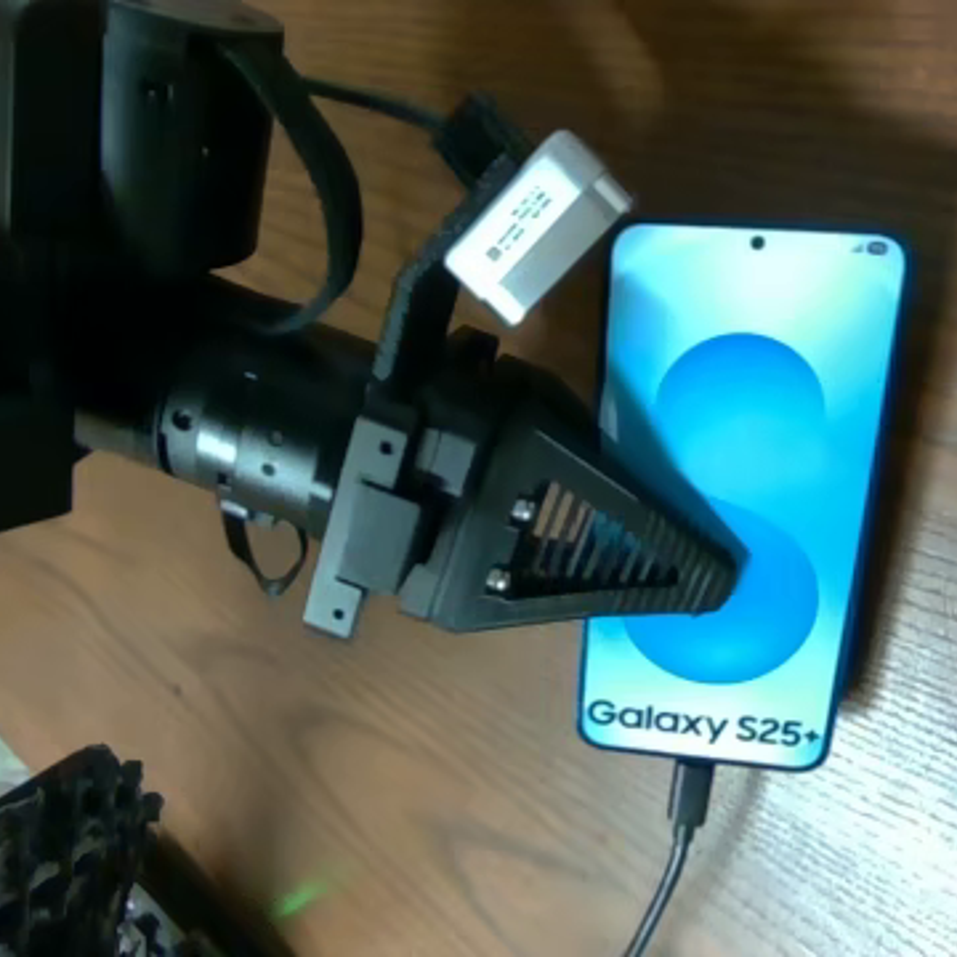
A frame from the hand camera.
lateral and vertical TCP move to the phone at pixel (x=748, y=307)	right: 55 millimetres, up: 18 millimetres
jaw tips to the phone forward along the tool axis	150 millimetres
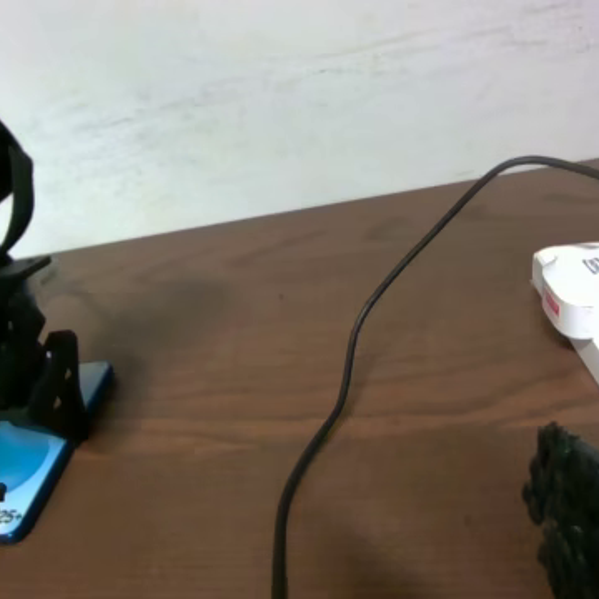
jaw tips to the phone at pixel (x=27, y=455) forward along the tool axis	207 millimetres
